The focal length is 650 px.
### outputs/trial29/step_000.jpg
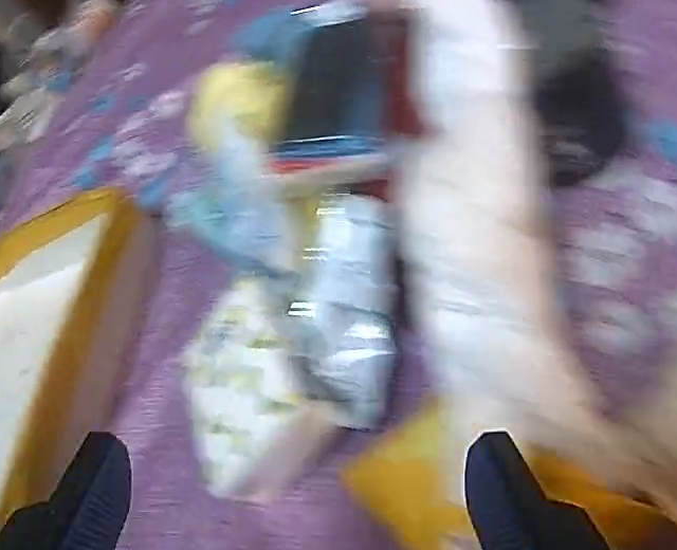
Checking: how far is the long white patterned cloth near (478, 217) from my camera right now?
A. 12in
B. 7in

B.

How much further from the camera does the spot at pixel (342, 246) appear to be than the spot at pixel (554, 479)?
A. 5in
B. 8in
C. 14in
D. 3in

D.

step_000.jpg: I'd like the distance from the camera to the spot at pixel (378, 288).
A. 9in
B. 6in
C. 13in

A.

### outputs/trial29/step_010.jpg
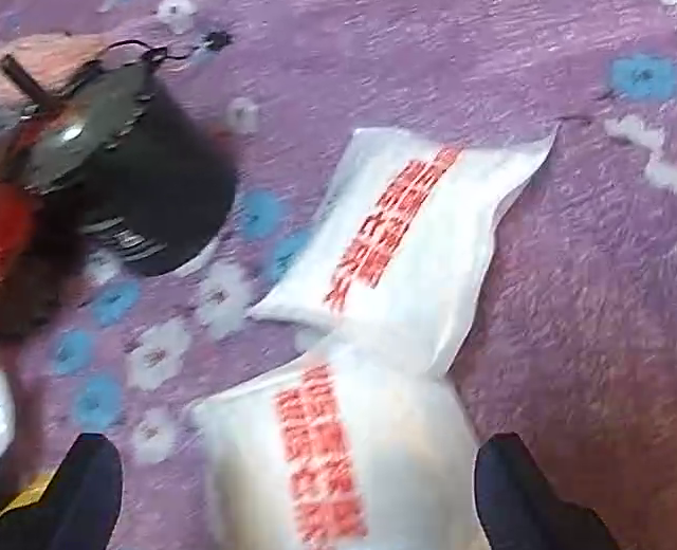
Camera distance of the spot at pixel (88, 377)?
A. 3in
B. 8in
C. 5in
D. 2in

B.

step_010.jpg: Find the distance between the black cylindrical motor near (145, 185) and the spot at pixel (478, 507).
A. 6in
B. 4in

A.

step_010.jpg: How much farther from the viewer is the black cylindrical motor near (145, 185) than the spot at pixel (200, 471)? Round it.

1in

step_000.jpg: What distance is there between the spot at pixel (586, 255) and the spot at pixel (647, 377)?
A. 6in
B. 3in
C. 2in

C.

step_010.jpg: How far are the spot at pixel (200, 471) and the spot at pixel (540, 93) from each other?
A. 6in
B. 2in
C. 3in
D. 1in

A.

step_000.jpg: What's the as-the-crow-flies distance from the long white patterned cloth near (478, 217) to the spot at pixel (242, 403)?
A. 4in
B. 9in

A.

